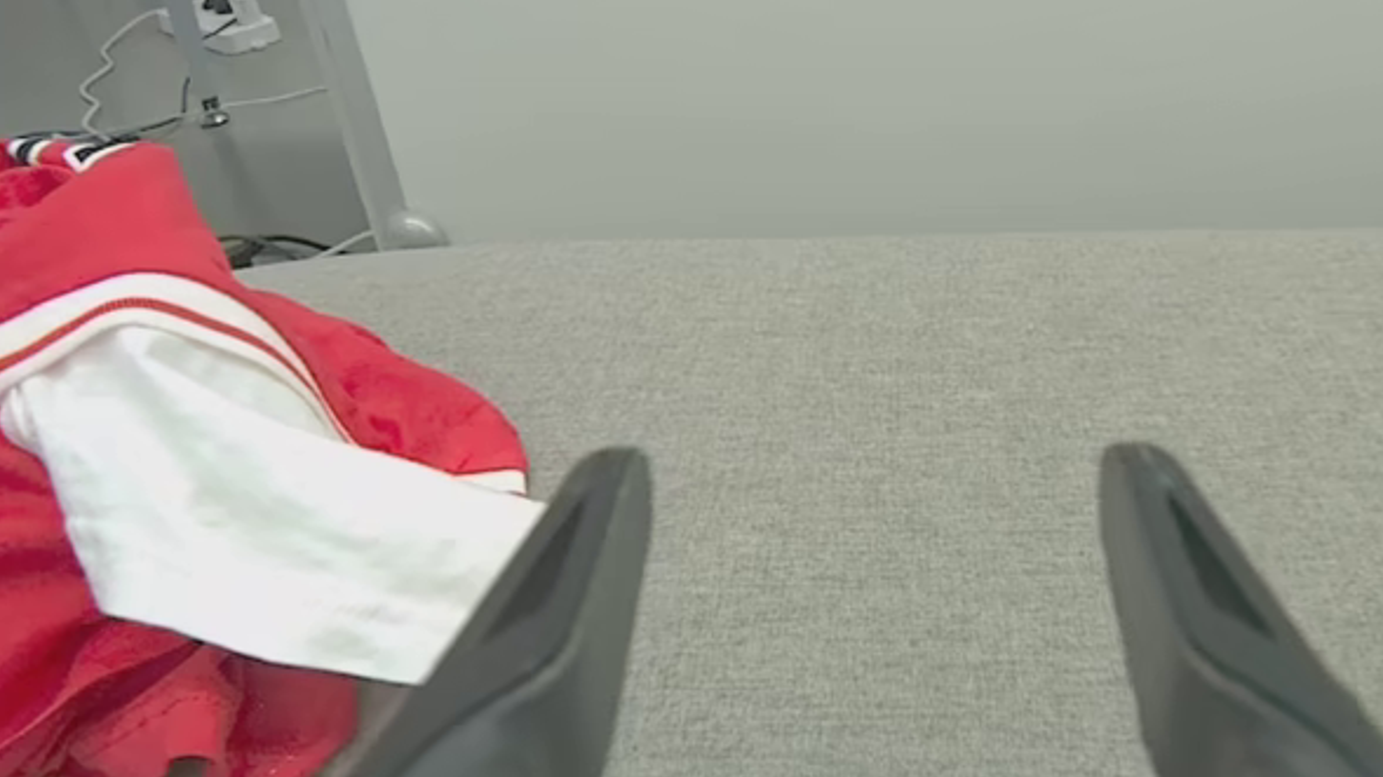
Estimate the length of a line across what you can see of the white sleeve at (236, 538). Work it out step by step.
Real size ≈ 4.7 cm
Endpoints: (193, 637), (288, 422)
Size in the image = √((288 − 193)² + (637 − 422)²) = 235 px
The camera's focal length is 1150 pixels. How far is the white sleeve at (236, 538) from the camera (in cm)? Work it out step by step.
Depth = focal length × real size ÷ size in the image = 1150 × 4.7 ÷ 235 = 23.0 cm
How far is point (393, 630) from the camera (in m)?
0.243
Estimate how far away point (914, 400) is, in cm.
35.5
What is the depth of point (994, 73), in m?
0.647
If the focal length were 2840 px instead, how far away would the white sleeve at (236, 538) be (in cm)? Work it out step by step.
Depth = focal length × real size ÷ size in the image = 2840 × 4.7 ÷ 235 = 56.8 cm
